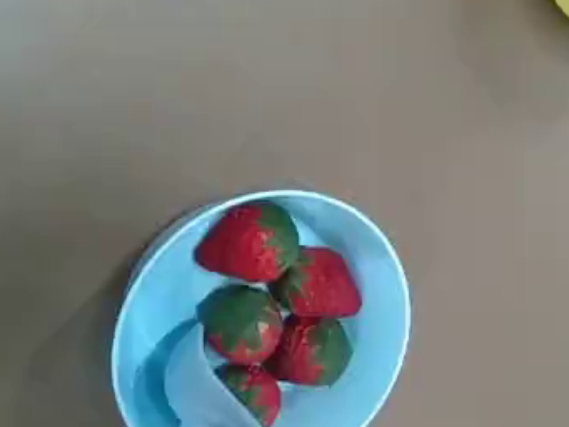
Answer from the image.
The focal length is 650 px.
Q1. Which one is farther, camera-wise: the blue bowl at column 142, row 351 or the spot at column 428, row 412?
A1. Probably the spot at column 428, row 412.

